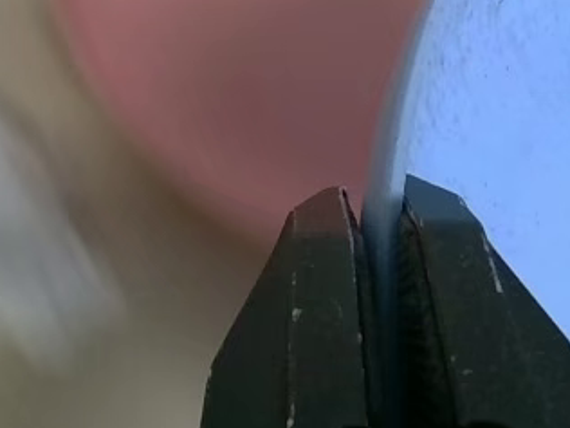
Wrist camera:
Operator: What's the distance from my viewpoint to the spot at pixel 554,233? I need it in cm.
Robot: 12.9 cm
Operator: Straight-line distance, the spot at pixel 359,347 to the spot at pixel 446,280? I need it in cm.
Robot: 1.2 cm
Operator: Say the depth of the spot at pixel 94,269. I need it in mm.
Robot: 178 mm
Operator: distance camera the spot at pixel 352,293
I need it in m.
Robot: 0.071 m
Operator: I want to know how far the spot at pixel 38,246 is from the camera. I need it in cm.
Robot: 17.7 cm
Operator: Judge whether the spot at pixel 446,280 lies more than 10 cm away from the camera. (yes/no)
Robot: no
